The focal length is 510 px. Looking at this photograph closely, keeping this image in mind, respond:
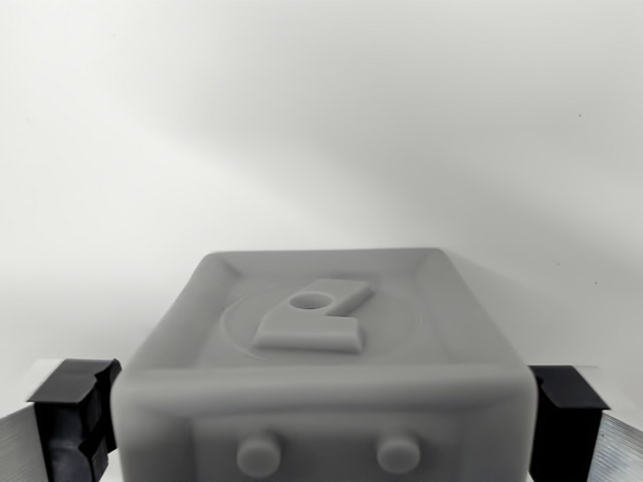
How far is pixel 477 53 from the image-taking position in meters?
0.104

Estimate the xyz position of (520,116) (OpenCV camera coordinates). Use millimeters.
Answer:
(40, -26, 107)

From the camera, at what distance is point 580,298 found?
11.9cm

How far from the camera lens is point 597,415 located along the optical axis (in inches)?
3.45

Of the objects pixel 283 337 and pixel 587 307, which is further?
pixel 587 307

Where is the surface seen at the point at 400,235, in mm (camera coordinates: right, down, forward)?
(16, -2, 115)

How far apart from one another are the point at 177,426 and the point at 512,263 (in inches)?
3.18

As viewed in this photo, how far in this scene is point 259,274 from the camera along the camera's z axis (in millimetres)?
110

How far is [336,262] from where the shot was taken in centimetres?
11.4

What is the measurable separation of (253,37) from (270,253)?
4.6 cm

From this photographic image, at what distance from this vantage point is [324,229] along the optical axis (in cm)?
11.5

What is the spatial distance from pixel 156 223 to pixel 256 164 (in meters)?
0.027

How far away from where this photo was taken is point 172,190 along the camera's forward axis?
113mm

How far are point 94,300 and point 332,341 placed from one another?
0.069 metres

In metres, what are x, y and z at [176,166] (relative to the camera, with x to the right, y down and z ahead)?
(-0.033, -0.017, 0.111)

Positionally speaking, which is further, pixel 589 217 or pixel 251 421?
pixel 589 217

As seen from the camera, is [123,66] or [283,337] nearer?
[283,337]

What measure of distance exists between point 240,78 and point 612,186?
83 mm

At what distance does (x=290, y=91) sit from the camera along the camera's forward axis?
0.106m

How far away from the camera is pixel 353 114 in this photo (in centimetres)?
10.8
